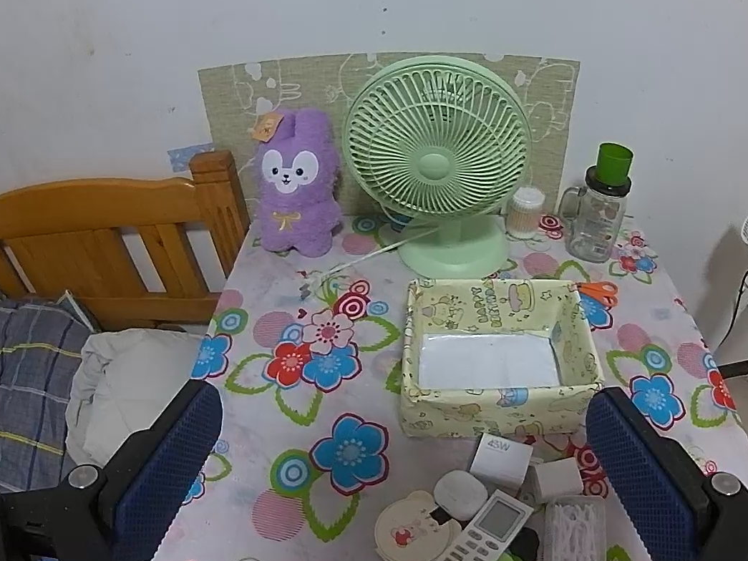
Comparing the purple plush with the fabric storage box, the nearer to the camera is the fabric storage box.
The real-world length of the purple plush comes to approximately nine inches.
